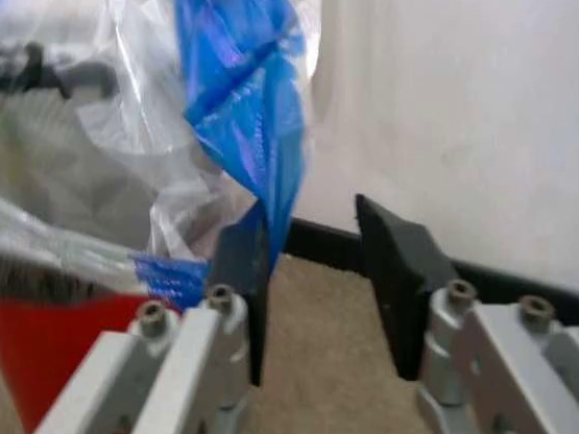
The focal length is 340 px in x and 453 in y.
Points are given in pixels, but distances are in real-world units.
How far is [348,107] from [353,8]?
0.295 ft

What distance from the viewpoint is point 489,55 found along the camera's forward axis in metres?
0.380

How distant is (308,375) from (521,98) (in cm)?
33.4

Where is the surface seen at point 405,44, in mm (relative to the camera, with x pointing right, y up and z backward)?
(137, 154, -406)

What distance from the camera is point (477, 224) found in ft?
1.438

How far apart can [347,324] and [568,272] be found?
0.886 feet

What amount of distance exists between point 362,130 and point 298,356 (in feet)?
0.766

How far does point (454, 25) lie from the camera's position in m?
0.383

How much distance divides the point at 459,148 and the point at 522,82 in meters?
0.080

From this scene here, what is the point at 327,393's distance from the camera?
0.374 meters

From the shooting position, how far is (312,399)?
1.211 feet

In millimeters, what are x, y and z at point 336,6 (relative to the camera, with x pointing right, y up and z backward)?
(57, 194, -420)

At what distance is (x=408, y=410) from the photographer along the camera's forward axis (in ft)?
1.180

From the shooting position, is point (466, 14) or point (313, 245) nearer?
point (466, 14)

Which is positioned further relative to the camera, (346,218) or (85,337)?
(346,218)

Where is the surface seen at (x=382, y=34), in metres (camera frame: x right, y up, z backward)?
(0.111, 0.164, -0.411)

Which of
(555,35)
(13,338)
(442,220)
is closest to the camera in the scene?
(13,338)

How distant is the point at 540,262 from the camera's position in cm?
42.6

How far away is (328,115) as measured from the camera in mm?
464

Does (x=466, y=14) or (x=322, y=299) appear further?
(x=322, y=299)

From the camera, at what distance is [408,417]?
0.355 metres

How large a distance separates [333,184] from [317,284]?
11.3 centimetres

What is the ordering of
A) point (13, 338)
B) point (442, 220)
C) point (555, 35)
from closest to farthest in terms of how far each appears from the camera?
point (13, 338) → point (555, 35) → point (442, 220)
